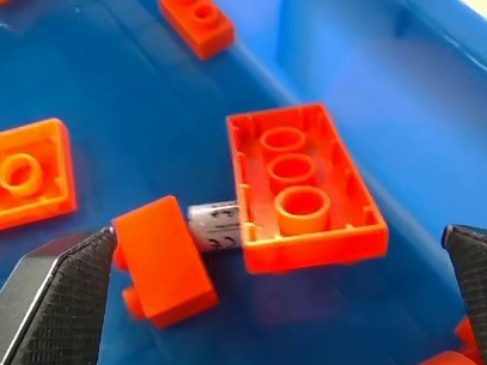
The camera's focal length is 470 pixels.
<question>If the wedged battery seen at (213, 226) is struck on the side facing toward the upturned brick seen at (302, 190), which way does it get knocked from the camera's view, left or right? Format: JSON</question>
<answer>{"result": "left"}</answer>
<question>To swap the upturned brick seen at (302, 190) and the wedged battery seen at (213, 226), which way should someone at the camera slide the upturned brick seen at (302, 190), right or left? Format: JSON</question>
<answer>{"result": "left"}</answer>
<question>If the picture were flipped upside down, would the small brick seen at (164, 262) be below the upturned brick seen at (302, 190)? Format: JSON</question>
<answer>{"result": "no"}</answer>
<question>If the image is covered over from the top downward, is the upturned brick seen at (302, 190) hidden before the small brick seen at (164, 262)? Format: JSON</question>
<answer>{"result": "yes"}</answer>
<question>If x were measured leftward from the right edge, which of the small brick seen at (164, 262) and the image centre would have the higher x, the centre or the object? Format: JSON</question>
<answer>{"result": "the object"}</answer>
